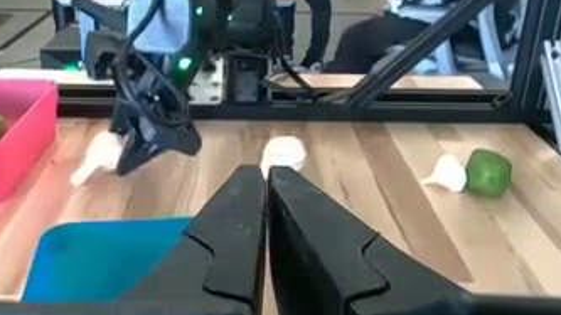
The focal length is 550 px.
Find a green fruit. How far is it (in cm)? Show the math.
Location: (487, 164)
Endpoints: (489, 150), (489, 197)
Apparent size = 197 − 150 = 47 px
True size ≈ 4.6 cm
Depth = focal length × true size ÷ apparent size = 550 × 4.6 ÷ 47 = 53.8 cm
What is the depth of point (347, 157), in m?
0.622
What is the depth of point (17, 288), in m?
0.420
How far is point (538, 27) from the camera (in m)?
0.657
